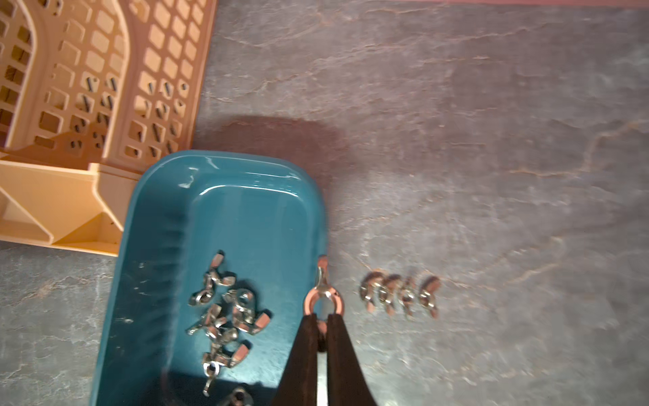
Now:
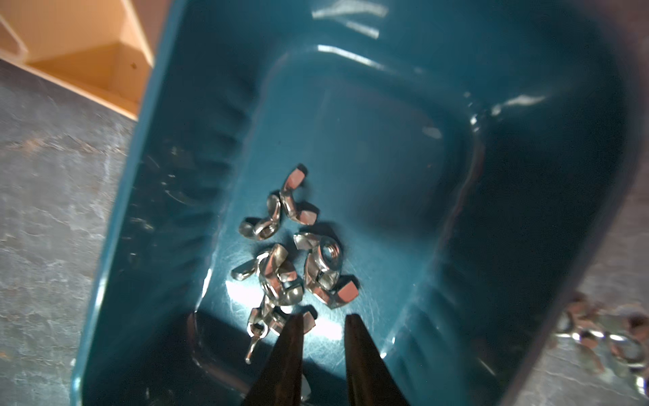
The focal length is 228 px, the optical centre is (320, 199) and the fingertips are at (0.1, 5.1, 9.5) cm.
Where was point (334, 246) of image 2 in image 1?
[248, 293]
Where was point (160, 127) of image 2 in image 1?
[130, 257]
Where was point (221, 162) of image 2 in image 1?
[171, 263]
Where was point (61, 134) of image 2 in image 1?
[64, 277]
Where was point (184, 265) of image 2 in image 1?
[154, 337]
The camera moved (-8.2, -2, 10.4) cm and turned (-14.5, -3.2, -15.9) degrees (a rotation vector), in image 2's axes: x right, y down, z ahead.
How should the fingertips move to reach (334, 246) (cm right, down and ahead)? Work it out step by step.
In image 1: (248, 293)
Lens distortion: small
Corrected for the turn = (248, 293) rotated by (14.5, 3.2, 15.9) degrees = (252, 211)
Disparity in x = 252 - 334 = -82 px
Pixels from centre = 252 - 320 = -68 px
Depth = (focal length * move right - pixels from centre * move ahead) / disparity = (228 * (-8.2) - (-68) * 10.4) / (-82) = (-1869.6 - (-707.2)) / (-82) = -1162.4 / (-82) = 14.2 cm
Right of the camera ~ 0.9 cm
Down from the camera ~ 2.7 cm
Offset = (right, down, depth) - fingertips = (0.9, 2.7, 14.2) - (0.1, 5.1, 9.5) = (0.8, -2.4, 4.7) cm
Would the fingertips close on that exact spot? no
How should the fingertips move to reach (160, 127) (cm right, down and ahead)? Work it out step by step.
In image 1: (130, 257)
Lens distortion: small, but non-square pixels can throw off triangulation
Depth by eye ~ 9.2 cm
Right of the camera ~ -6.5 cm
Down from the camera ~ -2.7 cm
Offset = (right, down, depth) - fingertips = (-6.5, -2.7, 9.2) - (0.1, 5.1, 9.5) = (-6.6, -7.8, -0.3) cm
Would the fingertips close on that exact spot? no
